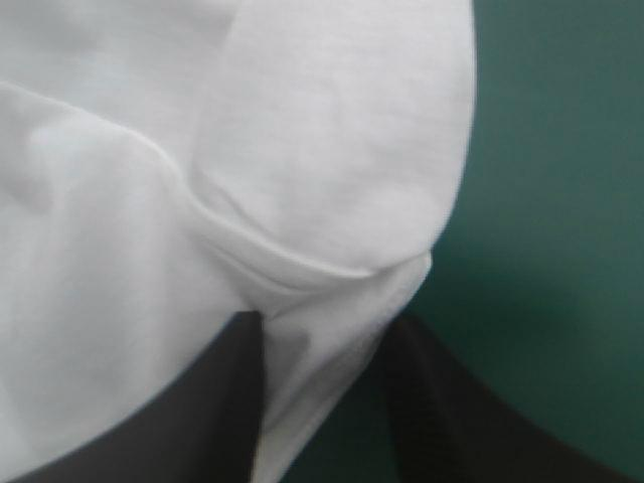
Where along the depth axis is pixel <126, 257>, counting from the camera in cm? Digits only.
11.9
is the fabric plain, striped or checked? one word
Plain
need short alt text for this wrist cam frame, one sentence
Close-up of folded white fabric on a dark green surface, with dark blurry gripper tips at the bottom edge.
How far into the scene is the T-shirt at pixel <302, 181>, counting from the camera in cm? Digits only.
11.3
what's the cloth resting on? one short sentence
The cloth is lying on a dark green surface.
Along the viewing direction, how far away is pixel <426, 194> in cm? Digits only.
11.6
